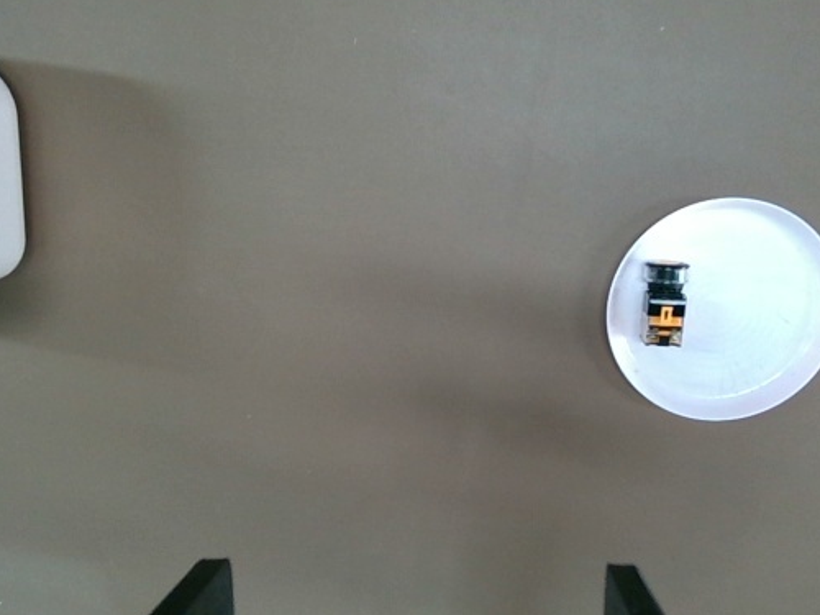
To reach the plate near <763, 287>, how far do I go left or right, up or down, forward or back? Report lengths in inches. 10.1 in to the right; 2.7 in up; 14.3 in forward.
